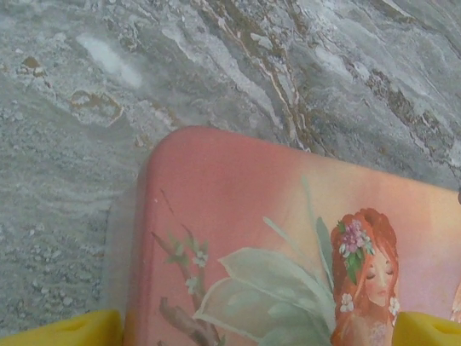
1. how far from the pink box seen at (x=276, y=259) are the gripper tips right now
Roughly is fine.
approx. 21 mm
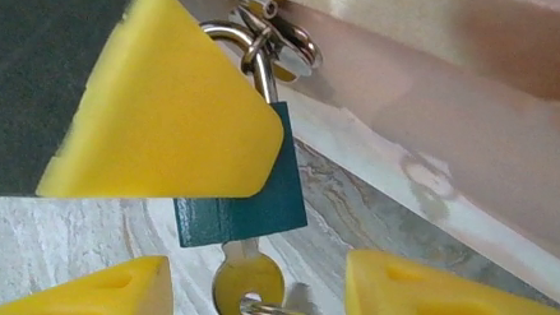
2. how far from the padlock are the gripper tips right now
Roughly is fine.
approx. 18 mm
